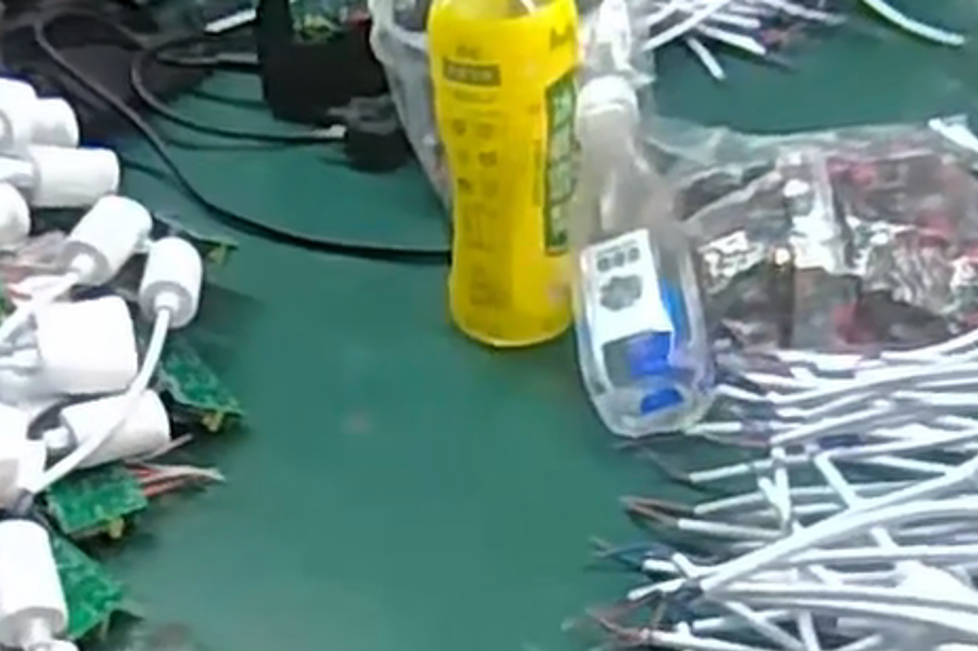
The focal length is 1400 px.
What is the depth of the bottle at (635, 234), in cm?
66.3
